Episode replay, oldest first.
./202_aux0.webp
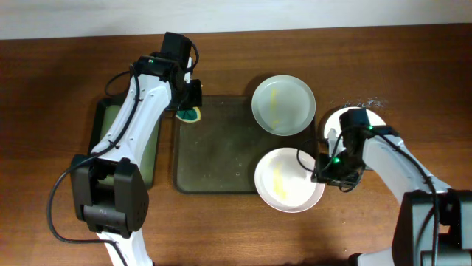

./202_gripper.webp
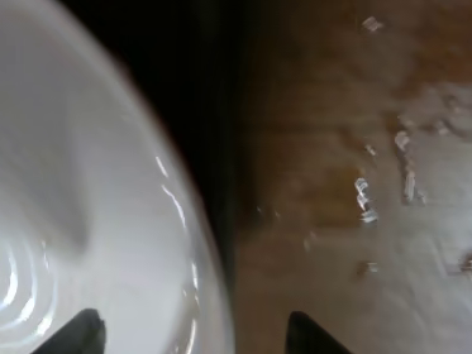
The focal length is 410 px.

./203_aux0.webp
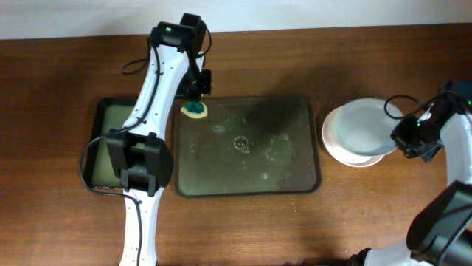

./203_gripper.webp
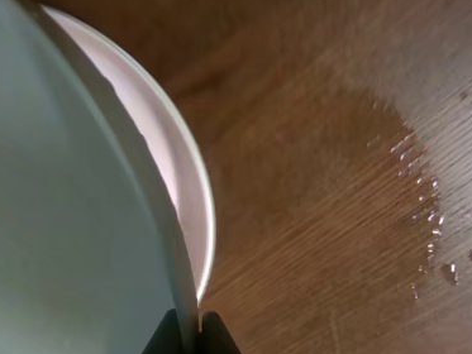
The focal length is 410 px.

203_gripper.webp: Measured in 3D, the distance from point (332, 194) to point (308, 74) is 5.3 cm.
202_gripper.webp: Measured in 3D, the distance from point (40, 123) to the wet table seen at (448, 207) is 9.8 cm.
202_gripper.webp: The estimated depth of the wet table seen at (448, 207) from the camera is 10.0 cm.
